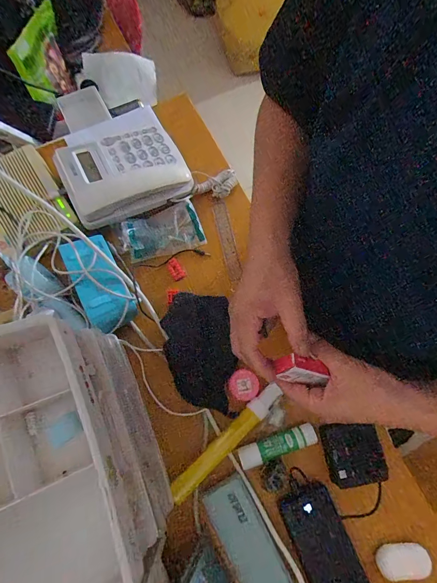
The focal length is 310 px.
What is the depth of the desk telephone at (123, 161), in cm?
53.7
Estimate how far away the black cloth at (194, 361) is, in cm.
46.6
